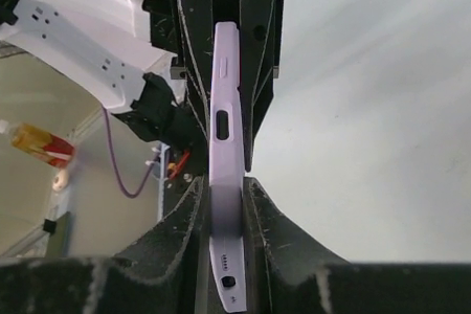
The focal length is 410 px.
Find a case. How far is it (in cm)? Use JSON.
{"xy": [225, 90], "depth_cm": 19.7}
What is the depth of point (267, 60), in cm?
27.9
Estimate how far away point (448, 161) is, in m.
0.39
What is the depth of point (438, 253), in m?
0.36
